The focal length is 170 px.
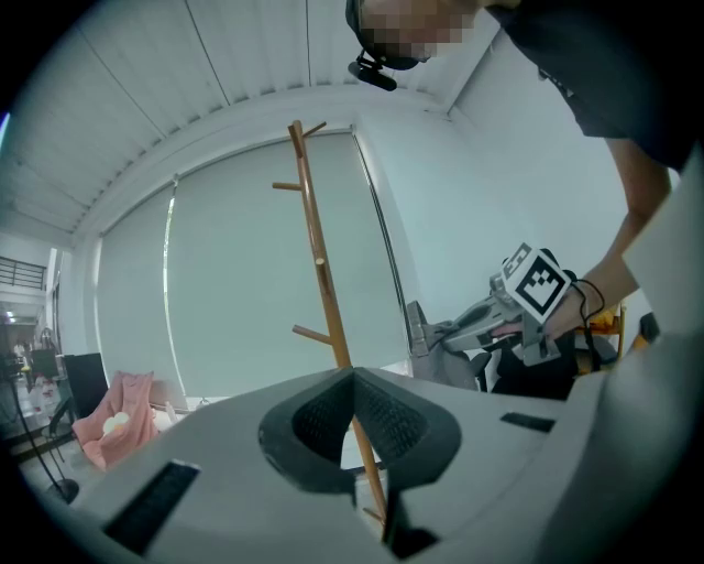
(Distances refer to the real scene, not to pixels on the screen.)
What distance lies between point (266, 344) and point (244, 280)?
0.468 m

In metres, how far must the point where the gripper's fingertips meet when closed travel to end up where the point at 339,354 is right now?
0.262

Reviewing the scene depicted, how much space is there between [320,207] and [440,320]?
1.104m

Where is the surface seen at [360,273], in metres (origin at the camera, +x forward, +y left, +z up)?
(1.123, -0.054, 0.052)

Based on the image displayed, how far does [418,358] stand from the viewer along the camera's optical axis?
0.798 feet

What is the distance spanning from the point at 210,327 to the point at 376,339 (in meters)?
1.213

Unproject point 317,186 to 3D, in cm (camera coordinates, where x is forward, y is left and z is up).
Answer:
(117.2, 27.1, 73.5)

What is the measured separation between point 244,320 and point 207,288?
40.4 centimetres

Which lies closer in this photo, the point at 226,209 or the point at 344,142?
the point at 226,209

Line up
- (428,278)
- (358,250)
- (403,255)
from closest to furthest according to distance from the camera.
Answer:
1. (428,278)
2. (403,255)
3. (358,250)

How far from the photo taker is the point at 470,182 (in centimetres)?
108.6

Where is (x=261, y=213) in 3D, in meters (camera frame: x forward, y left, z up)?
(1.111, 0.687, 0.515)

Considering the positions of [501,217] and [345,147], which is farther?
[345,147]

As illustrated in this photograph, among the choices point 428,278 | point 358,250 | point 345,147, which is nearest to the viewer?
point 428,278

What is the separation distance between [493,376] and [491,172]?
5.646 feet

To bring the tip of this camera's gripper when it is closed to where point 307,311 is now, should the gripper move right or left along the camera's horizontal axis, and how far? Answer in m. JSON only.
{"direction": "left", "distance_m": 0.303}

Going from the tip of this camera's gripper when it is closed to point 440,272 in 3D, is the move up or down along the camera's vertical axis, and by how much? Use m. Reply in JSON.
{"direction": "up", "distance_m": 0.106}

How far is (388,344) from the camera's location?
3.593ft

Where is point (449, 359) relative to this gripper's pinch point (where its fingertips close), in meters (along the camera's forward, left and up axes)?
(0.124, -0.151, -0.075)

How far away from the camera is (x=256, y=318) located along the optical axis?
102.5cm

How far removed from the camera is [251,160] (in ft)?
3.813

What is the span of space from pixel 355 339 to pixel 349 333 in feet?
0.210

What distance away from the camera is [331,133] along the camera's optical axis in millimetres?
1257

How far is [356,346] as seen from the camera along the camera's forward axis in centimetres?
106.7

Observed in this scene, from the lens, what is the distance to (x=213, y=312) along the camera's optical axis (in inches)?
39.23

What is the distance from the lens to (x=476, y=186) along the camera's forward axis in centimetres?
108.9

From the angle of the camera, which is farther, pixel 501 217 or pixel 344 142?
pixel 344 142
